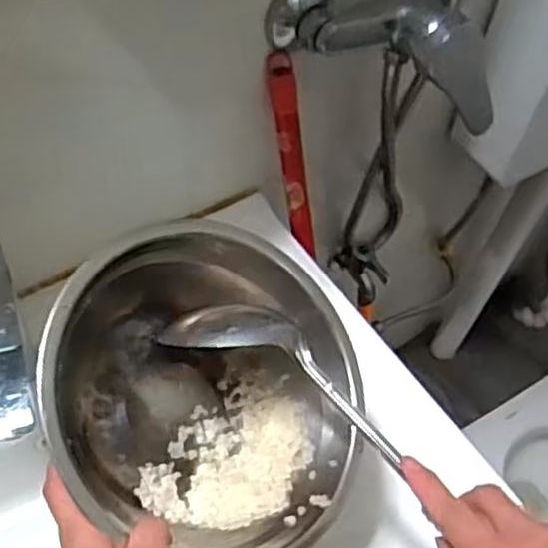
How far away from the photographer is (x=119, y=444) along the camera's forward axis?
45.3cm

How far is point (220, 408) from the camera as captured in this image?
0.50 metres

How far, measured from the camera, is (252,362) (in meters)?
0.52

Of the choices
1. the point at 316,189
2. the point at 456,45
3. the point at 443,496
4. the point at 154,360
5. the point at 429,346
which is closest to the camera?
the point at 443,496

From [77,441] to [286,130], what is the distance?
369 millimetres

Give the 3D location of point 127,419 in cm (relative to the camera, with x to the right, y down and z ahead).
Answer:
(-9.4, 9.3, 45.8)

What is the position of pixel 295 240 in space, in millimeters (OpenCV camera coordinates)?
(20, -31, 747)

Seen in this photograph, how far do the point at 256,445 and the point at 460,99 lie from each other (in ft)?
1.09

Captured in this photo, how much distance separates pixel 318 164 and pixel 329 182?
25 millimetres

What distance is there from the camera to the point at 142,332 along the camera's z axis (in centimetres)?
48.8

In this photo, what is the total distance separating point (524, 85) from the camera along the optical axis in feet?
2.65

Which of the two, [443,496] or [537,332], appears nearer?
[443,496]

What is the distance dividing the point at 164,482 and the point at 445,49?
1.297 feet

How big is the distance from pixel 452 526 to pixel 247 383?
187mm

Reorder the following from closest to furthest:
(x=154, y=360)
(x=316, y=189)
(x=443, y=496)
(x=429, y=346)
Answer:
(x=443, y=496)
(x=154, y=360)
(x=316, y=189)
(x=429, y=346)

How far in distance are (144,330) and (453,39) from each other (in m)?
0.33

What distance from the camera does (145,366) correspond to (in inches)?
18.86

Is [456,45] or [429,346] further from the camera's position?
[429,346]

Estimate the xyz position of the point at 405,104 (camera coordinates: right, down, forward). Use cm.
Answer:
(11.9, -15.2, 72.5)

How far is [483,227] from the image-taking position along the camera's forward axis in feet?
3.79

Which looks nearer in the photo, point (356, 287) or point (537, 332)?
point (356, 287)

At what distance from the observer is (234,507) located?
45.9cm

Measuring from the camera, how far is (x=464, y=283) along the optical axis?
4.108ft
